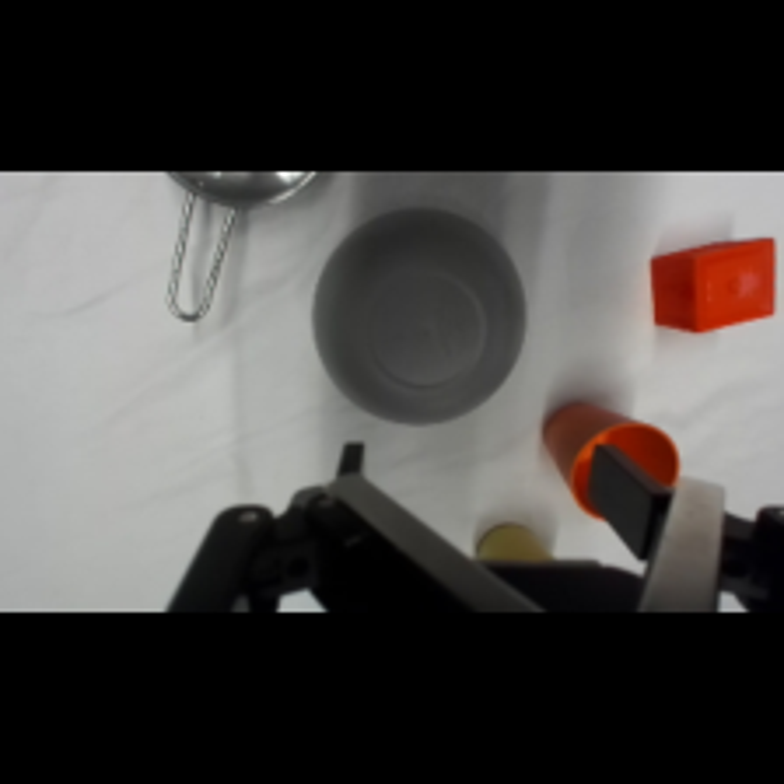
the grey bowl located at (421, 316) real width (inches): 6.3
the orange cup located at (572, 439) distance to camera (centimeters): 33.4
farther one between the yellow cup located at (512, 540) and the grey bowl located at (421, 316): yellow cup
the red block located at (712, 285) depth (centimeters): 30.9
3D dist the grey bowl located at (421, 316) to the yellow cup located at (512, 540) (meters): 0.228
